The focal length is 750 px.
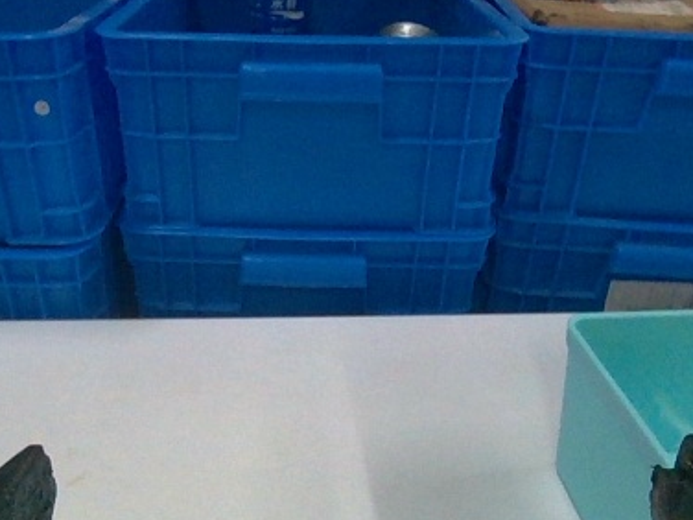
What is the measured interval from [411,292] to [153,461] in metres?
0.28

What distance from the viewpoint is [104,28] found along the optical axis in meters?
0.55

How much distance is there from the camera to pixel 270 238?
0.61 m

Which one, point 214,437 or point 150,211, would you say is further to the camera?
point 150,211

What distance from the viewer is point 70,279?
0.57m

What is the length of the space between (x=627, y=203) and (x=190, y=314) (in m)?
0.39

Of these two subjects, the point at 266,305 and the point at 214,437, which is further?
the point at 266,305

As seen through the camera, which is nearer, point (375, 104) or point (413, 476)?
point (413, 476)

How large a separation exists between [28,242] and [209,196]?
0.471 feet

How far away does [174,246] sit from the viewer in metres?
0.61

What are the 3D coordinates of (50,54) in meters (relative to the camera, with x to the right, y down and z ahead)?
(-0.200, -0.139, 0.498)

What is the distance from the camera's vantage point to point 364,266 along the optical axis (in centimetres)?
61.6

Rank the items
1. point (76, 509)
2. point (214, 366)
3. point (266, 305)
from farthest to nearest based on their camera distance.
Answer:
point (266, 305), point (214, 366), point (76, 509)

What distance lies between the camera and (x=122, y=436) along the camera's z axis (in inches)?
18.31

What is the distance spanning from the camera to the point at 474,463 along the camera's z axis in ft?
1.49

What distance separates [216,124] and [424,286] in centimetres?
22.1

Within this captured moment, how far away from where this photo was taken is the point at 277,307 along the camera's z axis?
641 millimetres

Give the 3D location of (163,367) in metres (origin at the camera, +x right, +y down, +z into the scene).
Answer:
(-0.132, 0.078, 0.529)

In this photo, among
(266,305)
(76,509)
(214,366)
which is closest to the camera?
(76,509)

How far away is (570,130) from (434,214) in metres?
0.13

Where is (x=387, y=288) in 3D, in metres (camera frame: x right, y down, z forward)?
(0.035, 0.025, 0.641)

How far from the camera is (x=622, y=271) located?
0.67 metres

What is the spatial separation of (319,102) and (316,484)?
10.77 inches
